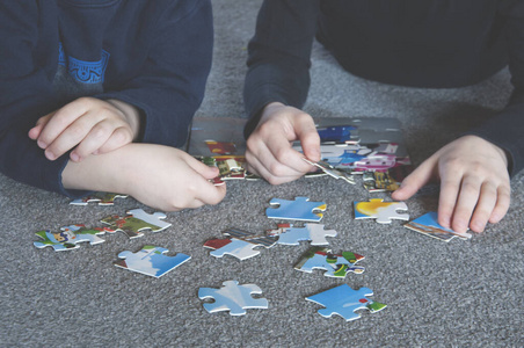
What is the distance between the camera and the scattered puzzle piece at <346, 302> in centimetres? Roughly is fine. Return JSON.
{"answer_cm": 66}
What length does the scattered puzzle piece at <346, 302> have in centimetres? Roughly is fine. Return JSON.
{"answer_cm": 6}
